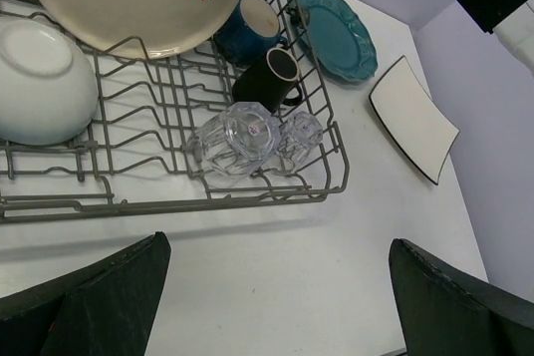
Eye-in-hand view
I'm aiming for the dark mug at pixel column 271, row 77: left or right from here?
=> Left
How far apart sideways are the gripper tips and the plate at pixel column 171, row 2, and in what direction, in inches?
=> Left by 5.3 in
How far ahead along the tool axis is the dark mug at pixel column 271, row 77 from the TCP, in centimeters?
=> 33.9 cm
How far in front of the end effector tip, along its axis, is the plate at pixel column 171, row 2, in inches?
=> 14.2 in
